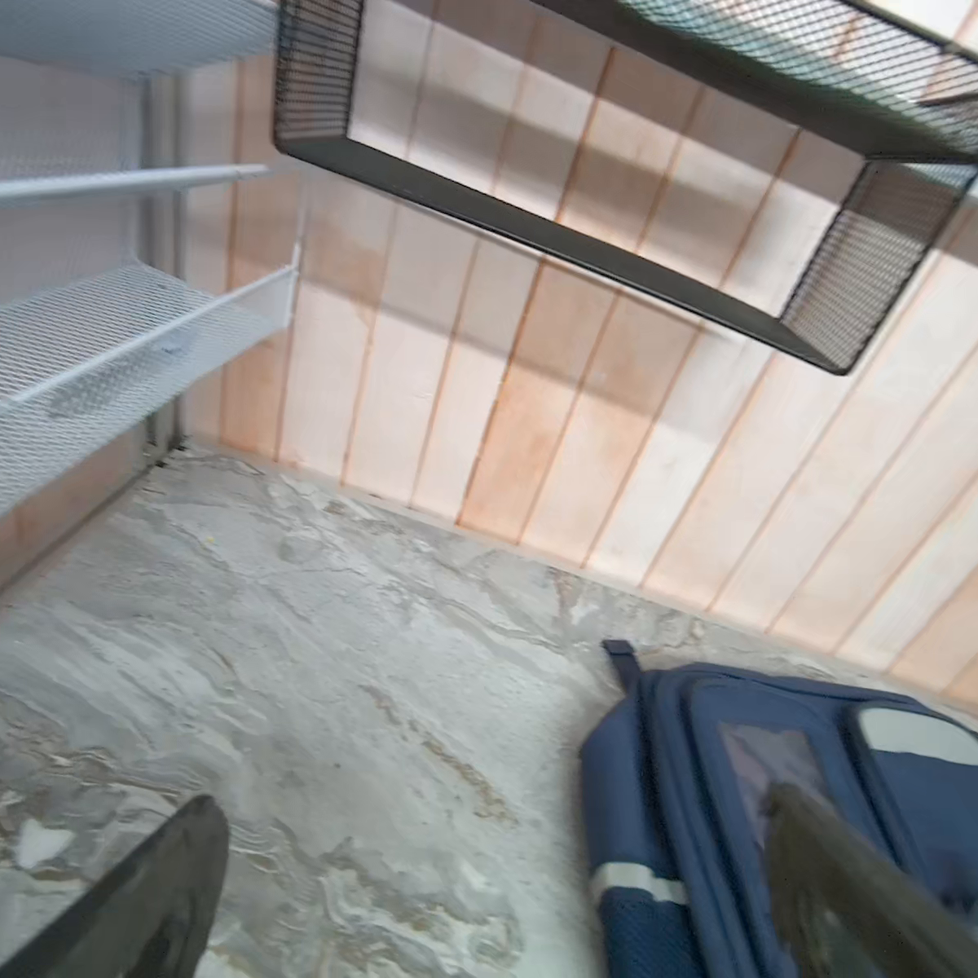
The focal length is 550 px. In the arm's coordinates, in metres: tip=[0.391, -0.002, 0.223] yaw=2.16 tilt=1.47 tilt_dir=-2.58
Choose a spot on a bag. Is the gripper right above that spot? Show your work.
Bag: at (713, 735)
Spot straight below the gripper: below the image
Error right in the image ≈ 0.189 m
Error up in the image ≈ 0.157 m
Image right, in the arm's axes = (cos(yaw), sin(yaw)) = (cos(2.16), sin(2.16)) = (-0.556, 0.831)
Image up, in the arm's axes = (-sin(yaw), cos(yaw)) = (-0.831, -0.556)
Move = error right × image right + error up × image up = 0.189 × (-0.556, 0.831) + 0.157 × (-0.831, -0.556) = (-0.236, 0.070) m
New position = tip + move = (0.391, -0.002) + (-0.236, 0.070) = (0.155, 0.068) m
Distance to move = √((-0.236)² + 0.070²) = 0.246 m
Lined up (within 0.02 m)? 0.246 ≥ 0.02, so no
